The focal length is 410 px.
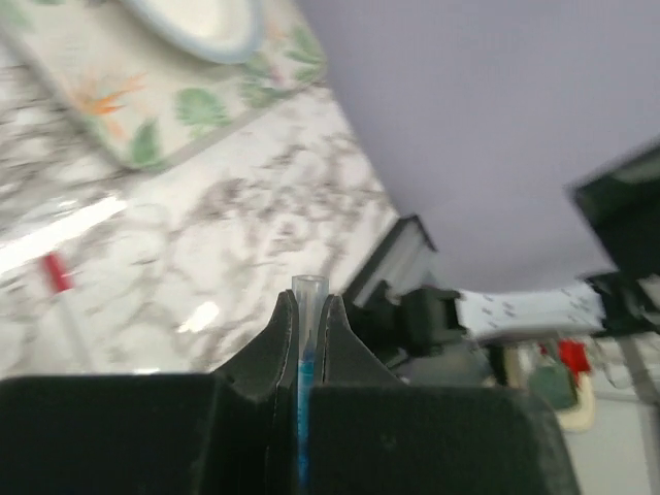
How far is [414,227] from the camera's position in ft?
2.656

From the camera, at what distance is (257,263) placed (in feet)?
1.591

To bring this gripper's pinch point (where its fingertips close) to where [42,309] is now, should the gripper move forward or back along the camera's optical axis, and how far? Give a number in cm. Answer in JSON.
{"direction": "forward", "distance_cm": 16.0}

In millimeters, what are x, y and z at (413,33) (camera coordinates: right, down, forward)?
(130, -355, 649)

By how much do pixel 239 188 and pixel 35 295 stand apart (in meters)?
0.245

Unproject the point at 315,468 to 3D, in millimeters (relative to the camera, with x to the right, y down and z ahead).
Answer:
(-1, 16, 30)

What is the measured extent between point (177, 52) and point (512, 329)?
20.70 inches

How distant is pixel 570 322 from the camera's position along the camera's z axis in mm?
515

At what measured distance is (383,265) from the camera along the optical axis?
691 millimetres

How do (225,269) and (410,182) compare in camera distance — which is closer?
(225,269)

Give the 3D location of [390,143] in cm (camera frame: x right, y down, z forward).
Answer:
(10.8, -20.4, 75.9)

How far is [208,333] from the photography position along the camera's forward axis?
413 mm

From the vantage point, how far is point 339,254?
61.1 centimetres

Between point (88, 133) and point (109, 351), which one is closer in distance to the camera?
point (109, 351)

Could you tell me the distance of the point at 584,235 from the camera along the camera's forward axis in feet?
2.280

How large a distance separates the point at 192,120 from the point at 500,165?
51.0 centimetres

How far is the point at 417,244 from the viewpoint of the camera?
0.804m

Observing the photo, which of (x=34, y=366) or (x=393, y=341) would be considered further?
(x=393, y=341)

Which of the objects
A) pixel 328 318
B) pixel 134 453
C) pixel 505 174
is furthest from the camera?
pixel 505 174

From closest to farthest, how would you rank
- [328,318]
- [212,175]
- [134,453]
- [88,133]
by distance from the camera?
[134,453]
[328,318]
[88,133]
[212,175]

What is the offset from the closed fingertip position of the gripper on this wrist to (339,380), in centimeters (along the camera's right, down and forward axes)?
(0.7, -0.8, -11.5)

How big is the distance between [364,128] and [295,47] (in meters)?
0.192

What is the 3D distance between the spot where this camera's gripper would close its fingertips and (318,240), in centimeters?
43.3

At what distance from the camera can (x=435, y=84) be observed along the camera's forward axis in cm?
67.3

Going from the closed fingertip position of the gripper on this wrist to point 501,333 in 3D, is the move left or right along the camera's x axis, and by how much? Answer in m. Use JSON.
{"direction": "right", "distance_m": 0.222}

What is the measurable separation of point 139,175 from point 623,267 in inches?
15.79

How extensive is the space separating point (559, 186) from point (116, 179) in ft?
2.153
